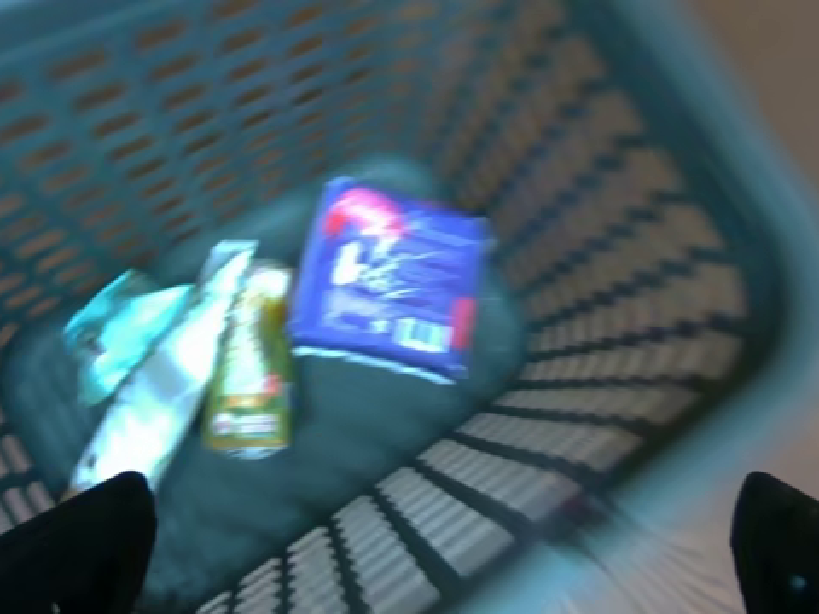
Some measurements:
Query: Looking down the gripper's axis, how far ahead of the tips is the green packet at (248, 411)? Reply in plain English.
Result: Close to 228 millimetres.
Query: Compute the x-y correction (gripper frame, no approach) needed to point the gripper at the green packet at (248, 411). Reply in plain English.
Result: The alignment correction needed for the green packet at (248, 411) in the end effector's frame is 123 millimetres to the left and 150 millimetres down.
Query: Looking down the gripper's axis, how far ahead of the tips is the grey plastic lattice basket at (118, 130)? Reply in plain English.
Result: Close to 222 millimetres.
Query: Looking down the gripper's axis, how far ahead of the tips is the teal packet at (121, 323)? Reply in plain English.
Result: Close to 212 millimetres.
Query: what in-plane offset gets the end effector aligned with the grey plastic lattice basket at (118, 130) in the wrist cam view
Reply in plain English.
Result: Jog 161 millimetres to the left and 30 millimetres up.
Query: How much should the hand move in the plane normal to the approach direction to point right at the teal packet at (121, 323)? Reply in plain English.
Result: The in-plane displacement from the gripper axis to the teal packet at (121, 323) amounts to 181 millimetres to the left and 76 millimetres down.
